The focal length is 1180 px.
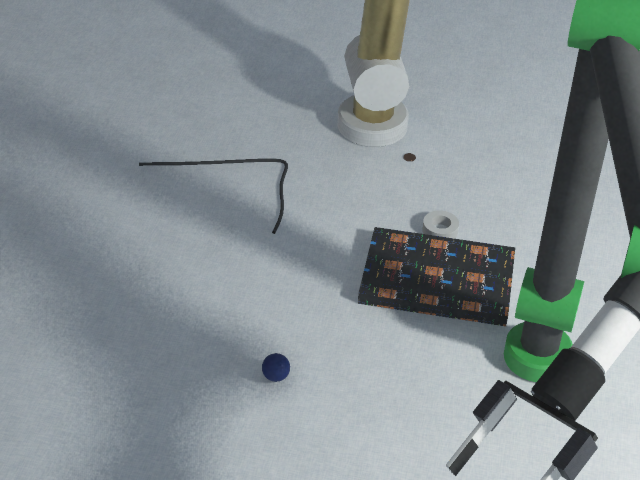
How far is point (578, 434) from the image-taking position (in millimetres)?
1192

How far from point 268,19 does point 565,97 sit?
61.1 cm

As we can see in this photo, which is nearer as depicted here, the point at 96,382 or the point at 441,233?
the point at 96,382

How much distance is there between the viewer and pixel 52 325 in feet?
5.671

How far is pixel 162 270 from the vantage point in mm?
1821

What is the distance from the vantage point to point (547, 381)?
1.229m

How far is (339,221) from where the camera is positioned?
1916mm

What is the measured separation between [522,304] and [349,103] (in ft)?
2.102

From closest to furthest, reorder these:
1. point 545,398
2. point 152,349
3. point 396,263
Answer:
point 545,398, point 152,349, point 396,263

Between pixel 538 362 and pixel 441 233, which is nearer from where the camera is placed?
pixel 538 362

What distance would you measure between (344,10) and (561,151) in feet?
3.457

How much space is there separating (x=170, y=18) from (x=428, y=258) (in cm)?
85.4

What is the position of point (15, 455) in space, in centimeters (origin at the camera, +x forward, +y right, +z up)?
(155.3, -40.0, -28.3)

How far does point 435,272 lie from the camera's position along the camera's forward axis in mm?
1799

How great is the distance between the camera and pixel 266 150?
205.1cm

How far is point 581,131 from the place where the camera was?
139.8 centimetres

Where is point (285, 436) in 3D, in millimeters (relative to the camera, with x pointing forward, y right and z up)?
(1587, -46, -264)
